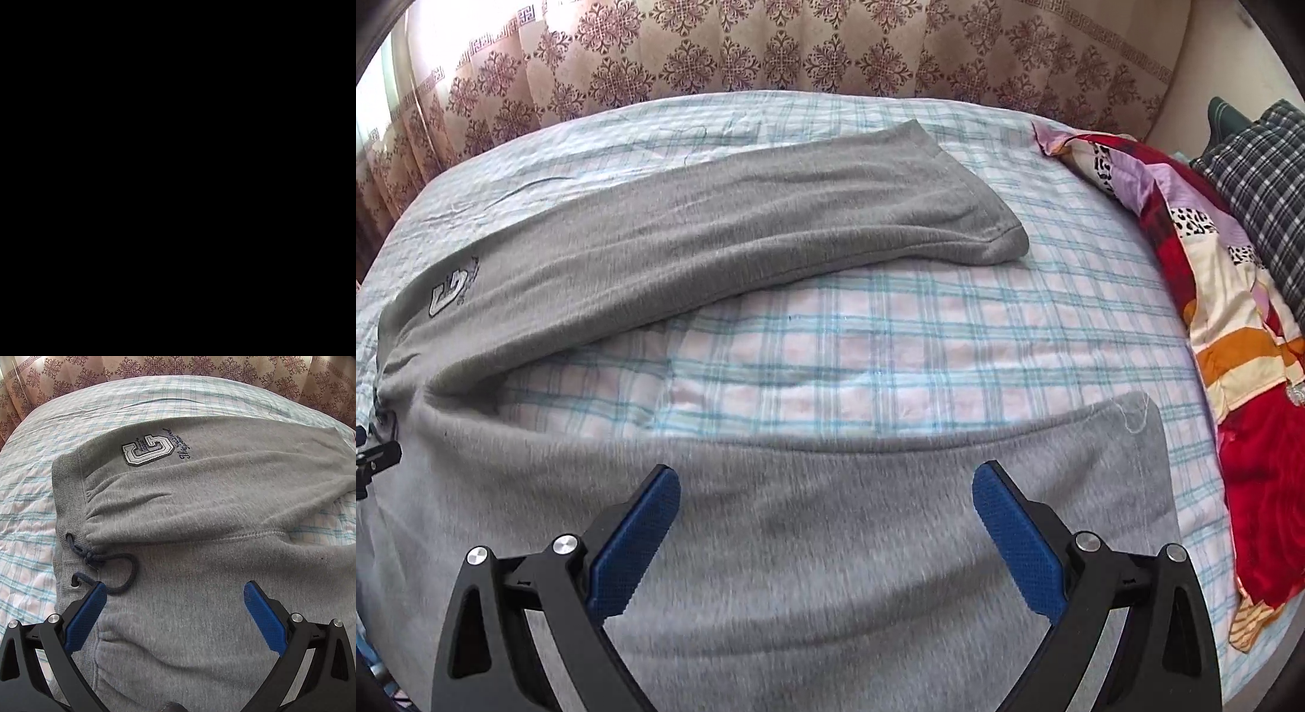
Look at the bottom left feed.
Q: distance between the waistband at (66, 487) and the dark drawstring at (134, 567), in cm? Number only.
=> 13.0
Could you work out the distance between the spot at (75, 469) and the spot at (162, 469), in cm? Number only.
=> 11.2
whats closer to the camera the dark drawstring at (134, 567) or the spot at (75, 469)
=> dark drawstring at (134, 567)
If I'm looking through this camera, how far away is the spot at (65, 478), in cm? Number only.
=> 16.5
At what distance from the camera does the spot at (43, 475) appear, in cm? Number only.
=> 20.4
